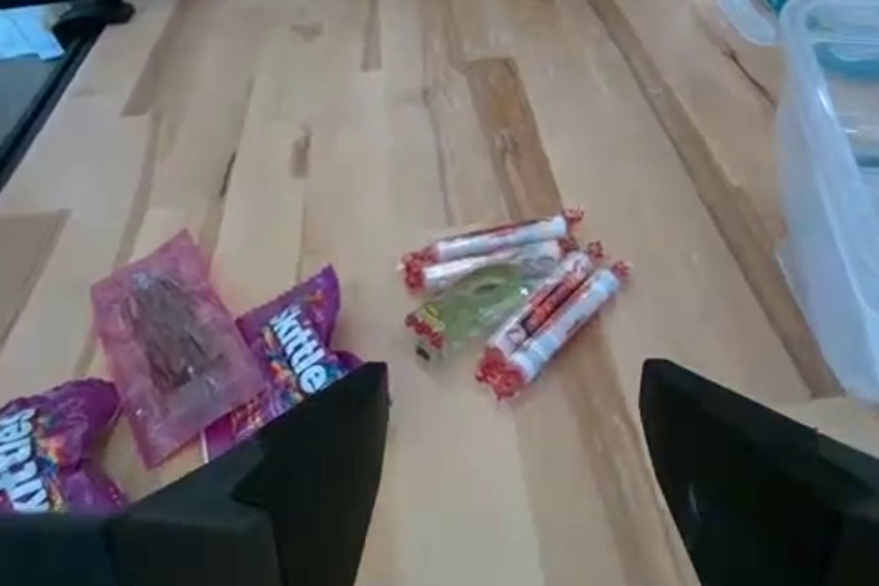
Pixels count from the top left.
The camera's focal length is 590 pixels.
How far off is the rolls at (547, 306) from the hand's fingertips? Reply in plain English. Something like 139 mm.
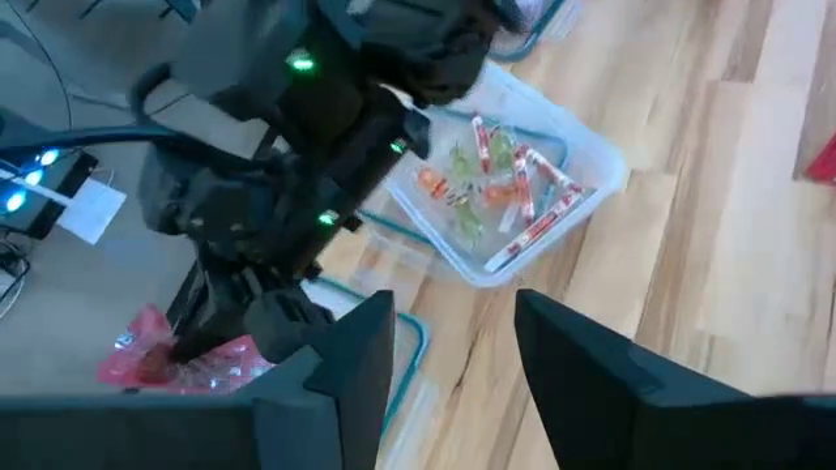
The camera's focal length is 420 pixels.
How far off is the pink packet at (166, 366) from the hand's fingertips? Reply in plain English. Something like 258 mm.
